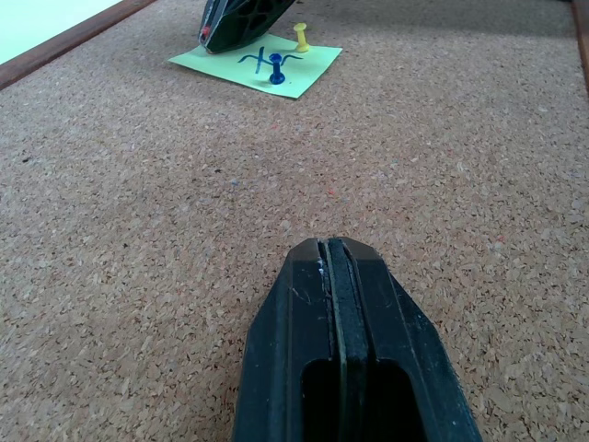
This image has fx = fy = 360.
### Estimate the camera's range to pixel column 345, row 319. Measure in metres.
0.07 metres

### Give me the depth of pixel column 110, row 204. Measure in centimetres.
13 centimetres

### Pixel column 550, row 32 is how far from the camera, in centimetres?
20 centimetres

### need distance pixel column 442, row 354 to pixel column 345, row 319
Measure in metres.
0.02 metres

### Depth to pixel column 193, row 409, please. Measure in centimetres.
8 centimetres

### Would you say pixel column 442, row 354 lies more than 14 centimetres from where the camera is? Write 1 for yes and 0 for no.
0

